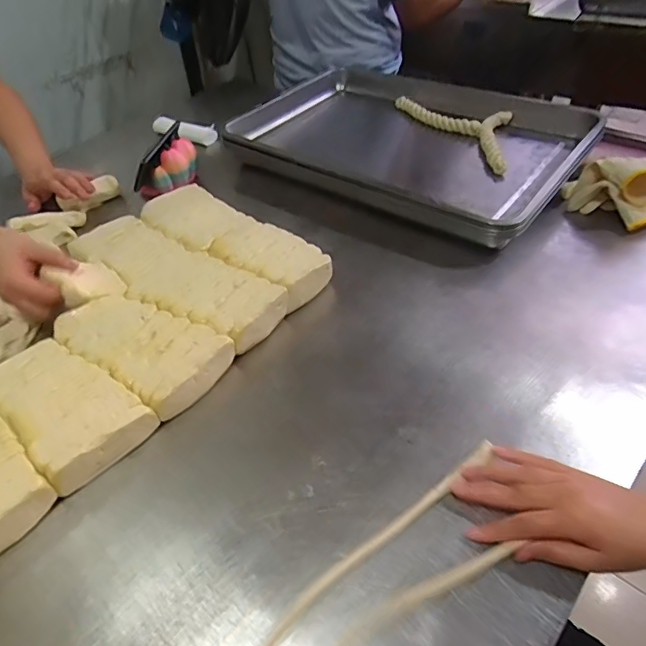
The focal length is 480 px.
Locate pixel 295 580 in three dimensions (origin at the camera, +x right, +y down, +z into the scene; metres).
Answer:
(-0.023, 0.213, 0.396)

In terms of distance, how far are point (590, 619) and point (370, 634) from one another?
0.809m

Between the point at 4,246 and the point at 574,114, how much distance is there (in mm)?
879

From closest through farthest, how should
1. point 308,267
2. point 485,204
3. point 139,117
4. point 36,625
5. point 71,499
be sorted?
point 36,625
point 71,499
point 308,267
point 485,204
point 139,117

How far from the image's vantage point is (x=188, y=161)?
87.8 centimetres

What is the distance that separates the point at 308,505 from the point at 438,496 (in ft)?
0.383

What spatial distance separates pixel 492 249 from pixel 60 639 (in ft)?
2.101

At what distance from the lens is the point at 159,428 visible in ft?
1.697

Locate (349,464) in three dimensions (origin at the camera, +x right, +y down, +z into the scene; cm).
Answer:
(2.5, 13.8, 46.6)

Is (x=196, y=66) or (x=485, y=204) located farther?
(x=196, y=66)

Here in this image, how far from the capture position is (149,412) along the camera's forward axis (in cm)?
49.7

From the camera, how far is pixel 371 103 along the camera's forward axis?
1.062 meters

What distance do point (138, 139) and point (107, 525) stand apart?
1.591 meters

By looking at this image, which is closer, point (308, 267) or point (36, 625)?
point (36, 625)

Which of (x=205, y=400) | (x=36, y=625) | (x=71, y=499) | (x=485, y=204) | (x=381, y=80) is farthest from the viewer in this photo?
(x=381, y=80)

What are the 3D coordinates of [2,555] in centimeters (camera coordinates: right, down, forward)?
(-29.3, 21.2, 43.7)

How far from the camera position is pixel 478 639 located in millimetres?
366

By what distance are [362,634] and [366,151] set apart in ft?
3.241

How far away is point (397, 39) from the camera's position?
1.324 meters

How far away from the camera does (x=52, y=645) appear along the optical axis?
0.382m

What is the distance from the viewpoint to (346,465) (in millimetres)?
465

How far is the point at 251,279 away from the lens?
1.984 ft

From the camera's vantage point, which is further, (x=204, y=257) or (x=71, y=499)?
(x=204, y=257)
